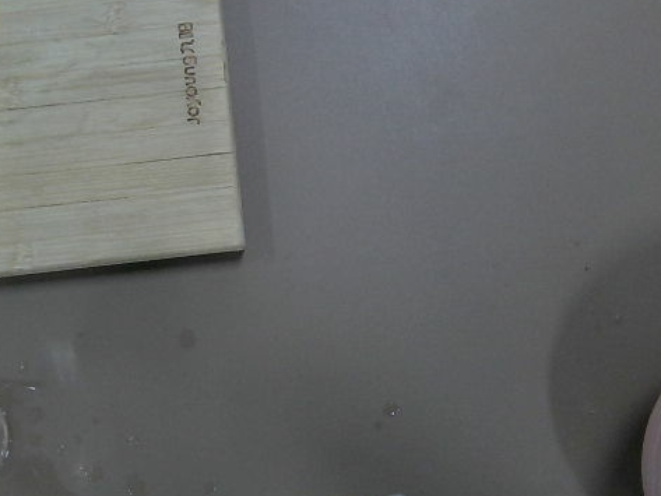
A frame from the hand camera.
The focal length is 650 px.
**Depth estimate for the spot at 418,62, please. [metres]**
Around 0.446 m.

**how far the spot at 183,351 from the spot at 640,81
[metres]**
Around 0.360 m.

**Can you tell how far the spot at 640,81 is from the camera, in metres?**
Around 0.446 m.

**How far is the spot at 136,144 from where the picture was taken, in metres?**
Around 0.425 m.

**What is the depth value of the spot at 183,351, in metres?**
Around 0.429 m.

